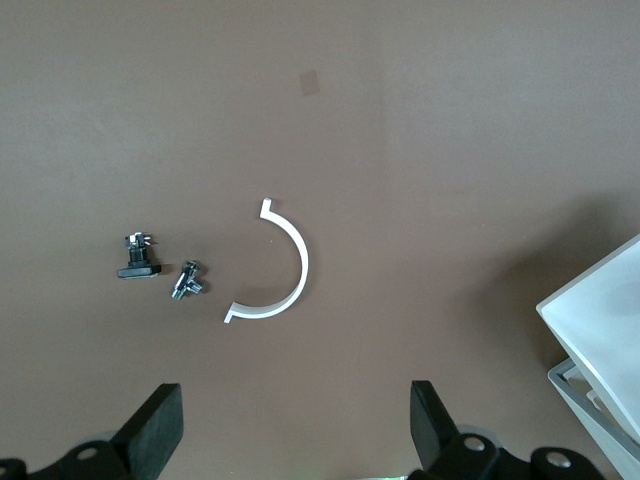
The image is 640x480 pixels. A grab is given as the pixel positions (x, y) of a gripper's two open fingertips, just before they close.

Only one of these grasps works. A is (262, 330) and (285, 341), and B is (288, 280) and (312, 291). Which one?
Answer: B

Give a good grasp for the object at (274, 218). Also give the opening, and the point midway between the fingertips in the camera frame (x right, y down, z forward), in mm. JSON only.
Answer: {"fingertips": [[292, 278], [311, 285]], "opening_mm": 30, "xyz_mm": [-31, 56, 583]}

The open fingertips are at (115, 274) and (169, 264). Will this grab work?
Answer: Yes

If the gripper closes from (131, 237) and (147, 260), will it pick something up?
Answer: No

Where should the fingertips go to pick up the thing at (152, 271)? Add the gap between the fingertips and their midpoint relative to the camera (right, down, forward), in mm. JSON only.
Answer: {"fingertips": [[119, 244], [169, 272]], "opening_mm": 83, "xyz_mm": [-266, 21, 576]}

